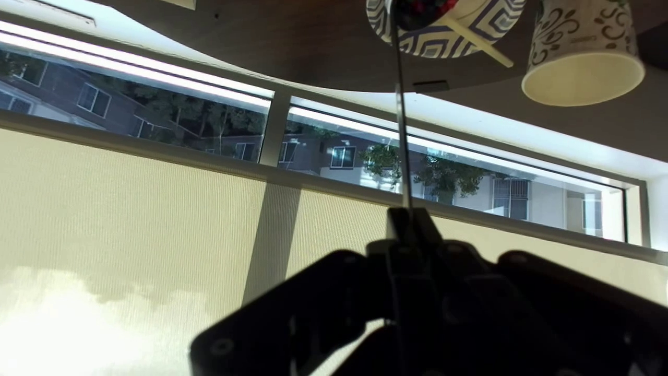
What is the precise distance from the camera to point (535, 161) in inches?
47.78

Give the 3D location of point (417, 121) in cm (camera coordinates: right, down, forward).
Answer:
(23.7, -19.9, 112.1)

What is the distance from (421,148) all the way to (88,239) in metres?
0.92

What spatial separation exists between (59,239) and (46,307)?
0.13 metres

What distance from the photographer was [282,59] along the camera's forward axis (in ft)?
1.86

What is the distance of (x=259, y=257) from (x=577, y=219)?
1117 millimetres

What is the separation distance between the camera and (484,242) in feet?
3.35

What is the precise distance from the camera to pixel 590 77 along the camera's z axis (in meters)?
0.33

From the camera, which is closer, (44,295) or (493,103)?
(44,295)

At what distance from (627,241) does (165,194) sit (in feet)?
4.59

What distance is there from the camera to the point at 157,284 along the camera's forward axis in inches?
31.39

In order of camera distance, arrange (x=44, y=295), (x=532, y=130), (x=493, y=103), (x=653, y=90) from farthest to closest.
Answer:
1. (x=653, y=90)
2. (x=532, y=130)
3. (x=493, y=103)
4. (x=44, y=295)

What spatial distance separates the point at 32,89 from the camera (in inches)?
38.64

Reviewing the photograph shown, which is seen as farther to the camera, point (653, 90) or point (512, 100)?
point (653, 90)

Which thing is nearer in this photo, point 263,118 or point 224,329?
point 224,329

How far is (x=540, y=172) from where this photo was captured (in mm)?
1291

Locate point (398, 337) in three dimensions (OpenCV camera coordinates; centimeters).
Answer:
(1.3, 3.1, 8.1)

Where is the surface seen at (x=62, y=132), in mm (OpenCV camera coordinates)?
(-577, -119, 808)

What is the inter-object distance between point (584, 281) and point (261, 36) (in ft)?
1.65

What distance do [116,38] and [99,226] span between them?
0.47 metres

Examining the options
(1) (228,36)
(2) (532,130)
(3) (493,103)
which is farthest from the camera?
(2) (532,130)

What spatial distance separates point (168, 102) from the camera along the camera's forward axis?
1059 mm

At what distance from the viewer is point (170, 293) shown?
800mm
